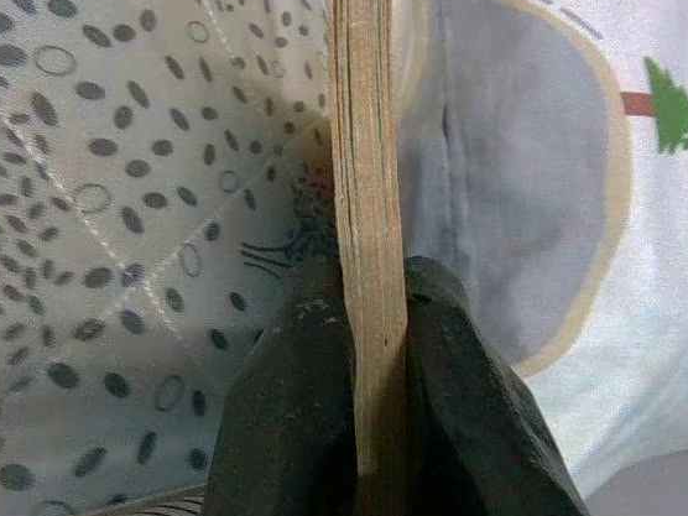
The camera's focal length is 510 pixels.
Hey, which is nearer the camera, pixel (x=307, y=337) or pixel (x=479, y=62)?
1. pixel (x=307, y=337) 2. pixel (x=479, y=62)
Answer: 1. pixel (x=307, y=337)
Hey, which is nearer the camera, pixel (x=477, y=56) or pixel (x=36, y=233)?
1. pixel (x=36, y=233) 2. pixel (x=477, y=56)
Answer: 1. pixel (x=36, y=233)
Hey, which is nearer the camera, pixel (x=640, y=276) or pixel (x=459, y=248)?
1. pixel (x=640, y=276) 2. pixel (x=459, y=248)
Answer: 1. pixel (x=640, y=276)
